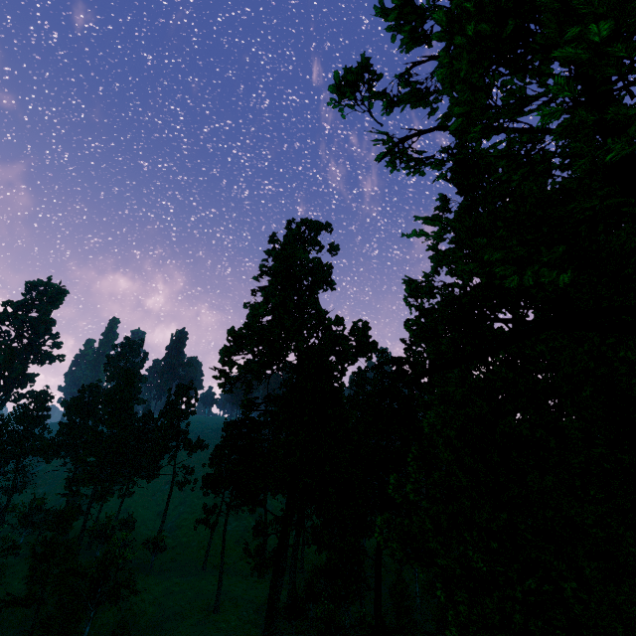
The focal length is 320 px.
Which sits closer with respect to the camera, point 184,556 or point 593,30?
point 593,30

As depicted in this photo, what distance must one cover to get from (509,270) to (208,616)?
5338 centimetres

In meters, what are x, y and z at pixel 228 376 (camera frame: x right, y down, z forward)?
(-10.29, 6.65, 36.38)

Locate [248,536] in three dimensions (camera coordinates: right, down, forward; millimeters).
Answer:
(-14307, 45186, 65875)

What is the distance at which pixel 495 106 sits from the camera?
23.0 ft

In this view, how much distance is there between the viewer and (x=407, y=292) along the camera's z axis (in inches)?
531

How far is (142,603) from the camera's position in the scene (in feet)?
137

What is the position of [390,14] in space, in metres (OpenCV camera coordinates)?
(2.03, -8.57, 8.98)

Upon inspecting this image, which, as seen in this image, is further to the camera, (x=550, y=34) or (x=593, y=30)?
(x=550, y=34)

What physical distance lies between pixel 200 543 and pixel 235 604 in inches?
944

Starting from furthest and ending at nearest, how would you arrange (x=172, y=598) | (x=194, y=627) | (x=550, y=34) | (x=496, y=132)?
(x=172, y=598)
(x=194, y=627)
(x=496, y=132)
(x=550, y=34)

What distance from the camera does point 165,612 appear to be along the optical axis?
39.9m

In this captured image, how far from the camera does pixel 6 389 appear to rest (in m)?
74.1

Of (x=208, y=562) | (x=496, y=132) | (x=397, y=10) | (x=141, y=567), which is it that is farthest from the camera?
(x=208, y=562)

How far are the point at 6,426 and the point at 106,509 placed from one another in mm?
28976

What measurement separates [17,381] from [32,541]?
35.1m

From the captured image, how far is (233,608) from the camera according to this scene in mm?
41438

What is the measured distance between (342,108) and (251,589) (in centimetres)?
6088

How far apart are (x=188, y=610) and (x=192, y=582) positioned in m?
8.47

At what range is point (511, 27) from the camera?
538 cm

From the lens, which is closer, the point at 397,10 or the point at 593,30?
the point at 593,30

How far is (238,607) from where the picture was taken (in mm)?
41812

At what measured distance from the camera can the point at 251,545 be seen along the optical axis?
63.2 m
